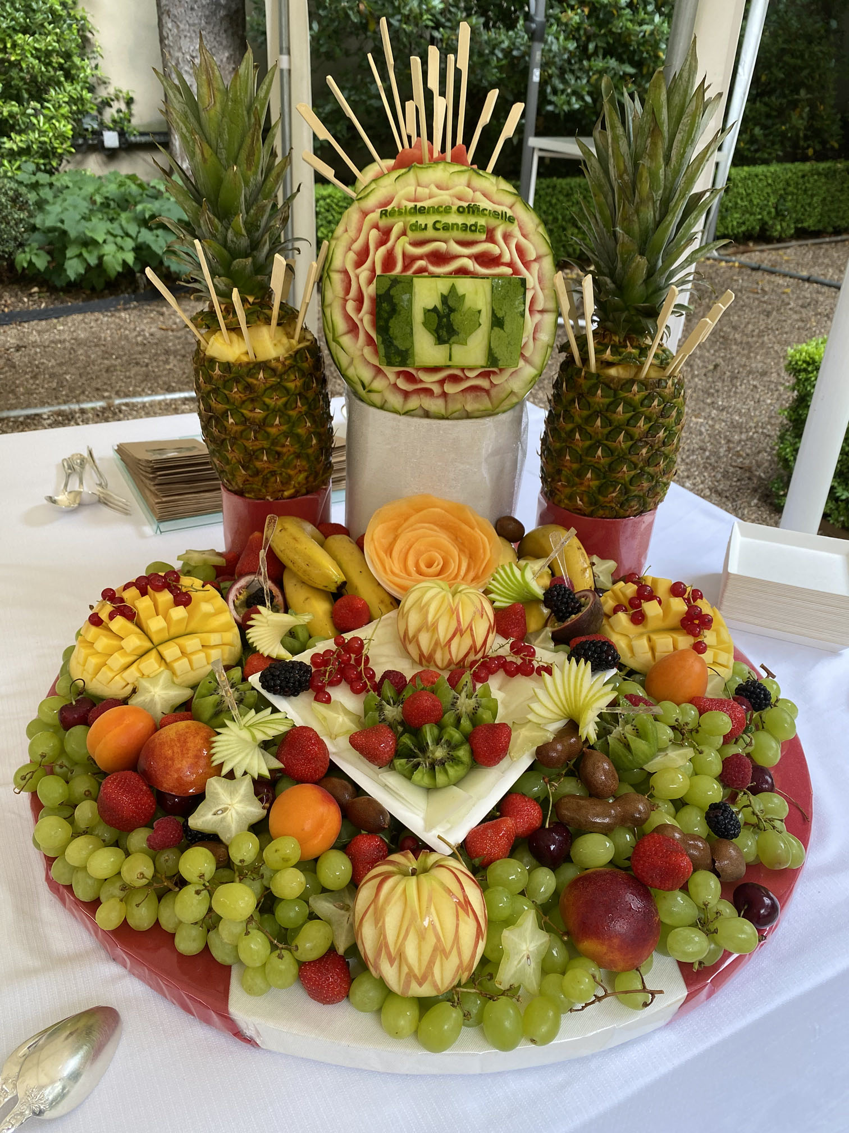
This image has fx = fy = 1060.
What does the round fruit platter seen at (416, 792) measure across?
53.0 centimeters
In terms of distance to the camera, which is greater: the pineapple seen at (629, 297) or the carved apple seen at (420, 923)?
the pineapple
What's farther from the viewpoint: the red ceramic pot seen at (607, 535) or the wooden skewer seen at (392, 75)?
the red ceramic pot
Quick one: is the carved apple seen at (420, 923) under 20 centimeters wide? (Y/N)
Y
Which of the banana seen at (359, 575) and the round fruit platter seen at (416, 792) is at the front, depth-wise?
the round fruit platter
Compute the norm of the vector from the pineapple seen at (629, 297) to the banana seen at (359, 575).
32.8 centimeters
